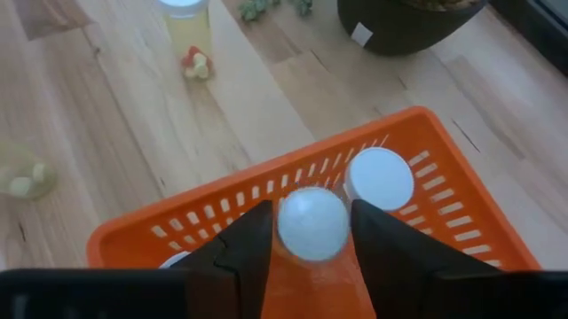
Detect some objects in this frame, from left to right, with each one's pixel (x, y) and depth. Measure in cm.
clear plastic vial: [23, 175], 14.3 cm
clear plastic vial: [187, 21], 14.7 cm
black plant pot: [398, 27], 18.2 cm
orange plastic basket: [449, 204], 13.8 cm

